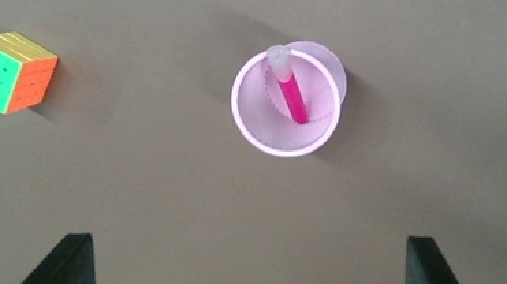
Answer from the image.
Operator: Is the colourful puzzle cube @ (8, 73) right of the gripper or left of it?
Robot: left
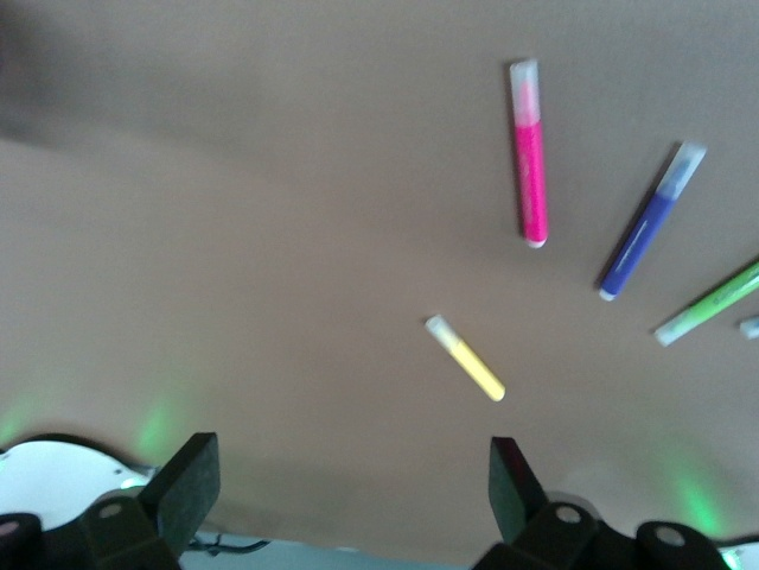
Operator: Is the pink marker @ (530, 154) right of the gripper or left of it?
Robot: right
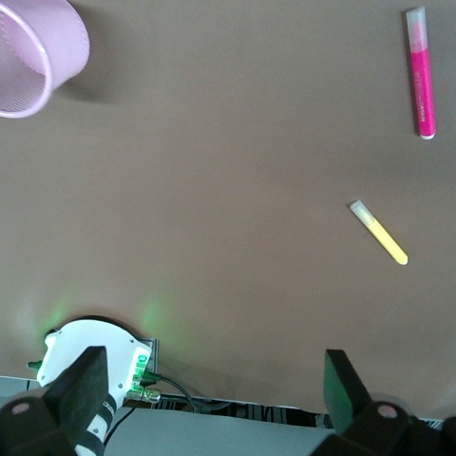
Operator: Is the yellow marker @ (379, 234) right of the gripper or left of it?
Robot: right
